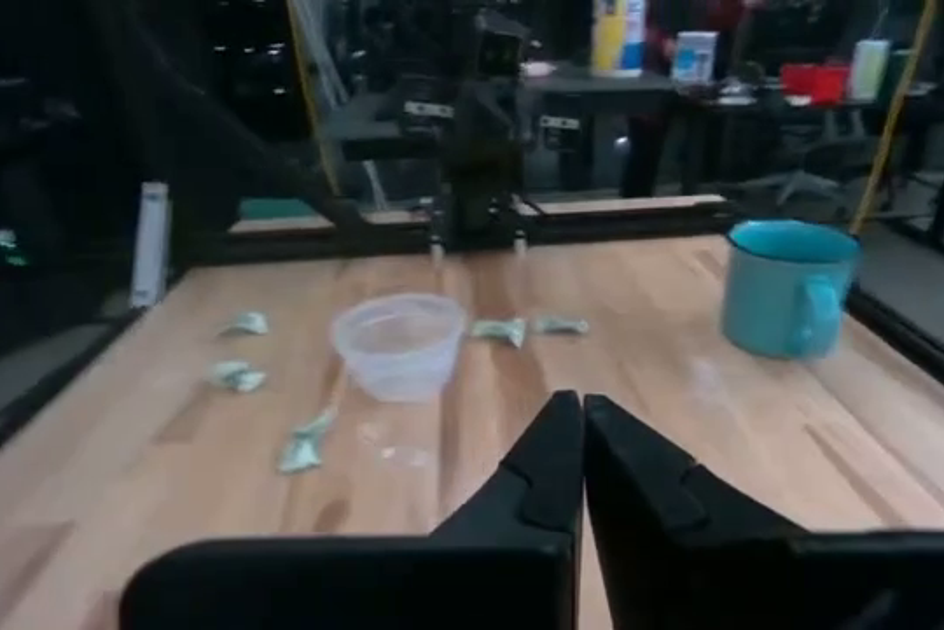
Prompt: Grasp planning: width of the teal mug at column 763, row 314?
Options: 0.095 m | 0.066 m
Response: 0.095 m

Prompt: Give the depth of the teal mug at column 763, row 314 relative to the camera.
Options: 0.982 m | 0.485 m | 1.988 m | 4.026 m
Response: 0.485 m

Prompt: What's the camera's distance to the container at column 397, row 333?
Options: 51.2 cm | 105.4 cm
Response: 51.2 cm

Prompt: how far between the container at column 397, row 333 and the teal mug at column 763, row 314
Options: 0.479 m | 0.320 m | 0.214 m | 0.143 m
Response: 0.320 m

